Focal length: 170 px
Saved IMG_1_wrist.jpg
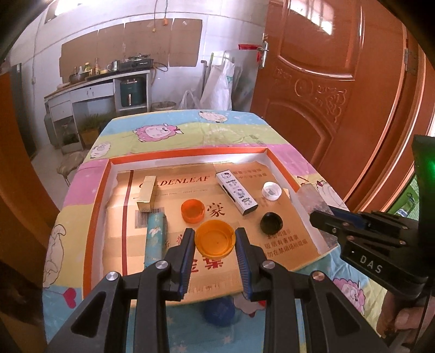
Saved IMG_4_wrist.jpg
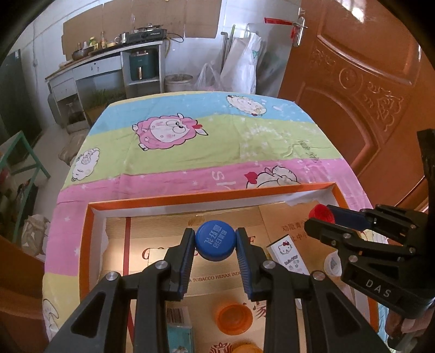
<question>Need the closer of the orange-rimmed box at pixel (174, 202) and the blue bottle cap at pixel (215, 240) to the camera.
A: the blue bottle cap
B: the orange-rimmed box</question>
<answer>A</answer>
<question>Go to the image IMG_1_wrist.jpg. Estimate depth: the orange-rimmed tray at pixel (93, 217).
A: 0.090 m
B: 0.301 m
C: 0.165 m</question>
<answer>C</answer>
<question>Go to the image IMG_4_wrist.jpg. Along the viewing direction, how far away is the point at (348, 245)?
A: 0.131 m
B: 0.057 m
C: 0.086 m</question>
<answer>C</answer>
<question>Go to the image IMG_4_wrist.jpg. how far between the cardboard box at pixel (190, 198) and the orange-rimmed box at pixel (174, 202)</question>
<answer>0.017 m</answer>
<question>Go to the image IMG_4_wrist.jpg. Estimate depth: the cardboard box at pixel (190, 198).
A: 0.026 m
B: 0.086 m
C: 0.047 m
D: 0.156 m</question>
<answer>D</answer>
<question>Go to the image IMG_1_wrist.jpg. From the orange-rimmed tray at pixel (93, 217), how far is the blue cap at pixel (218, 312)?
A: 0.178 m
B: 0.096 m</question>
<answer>A</answer>
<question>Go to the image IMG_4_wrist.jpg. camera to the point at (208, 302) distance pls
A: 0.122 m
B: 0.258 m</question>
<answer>A</answer>
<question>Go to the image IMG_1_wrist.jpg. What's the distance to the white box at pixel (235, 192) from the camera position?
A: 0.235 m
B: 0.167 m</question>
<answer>A</answer>
